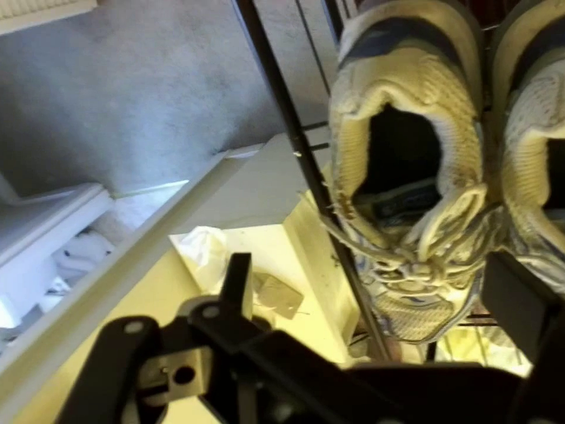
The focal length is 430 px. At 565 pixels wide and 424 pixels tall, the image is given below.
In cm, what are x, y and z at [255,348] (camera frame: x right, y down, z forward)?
(-0.6, 3.0, 9.3)

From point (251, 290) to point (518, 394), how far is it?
8.8cm

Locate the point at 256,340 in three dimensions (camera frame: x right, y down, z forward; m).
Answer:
(-0.006, 0.029, 0.097)

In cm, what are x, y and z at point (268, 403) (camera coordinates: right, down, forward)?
(-0.3, 4.2, 9.5)

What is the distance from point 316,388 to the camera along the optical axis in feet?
0.264

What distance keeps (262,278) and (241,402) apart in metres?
1.258

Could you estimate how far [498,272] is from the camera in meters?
0.148

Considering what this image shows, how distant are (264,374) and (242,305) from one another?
0.138ft

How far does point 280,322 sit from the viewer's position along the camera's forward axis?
1.391m

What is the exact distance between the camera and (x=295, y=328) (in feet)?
4.645

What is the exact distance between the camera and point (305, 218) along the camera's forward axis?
131.7cm

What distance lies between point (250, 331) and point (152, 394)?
30 mm

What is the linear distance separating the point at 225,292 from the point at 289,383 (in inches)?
1.98

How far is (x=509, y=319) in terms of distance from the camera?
14.0 cm

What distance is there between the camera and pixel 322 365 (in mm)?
87

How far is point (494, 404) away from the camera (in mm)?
84

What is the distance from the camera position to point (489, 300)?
155mm
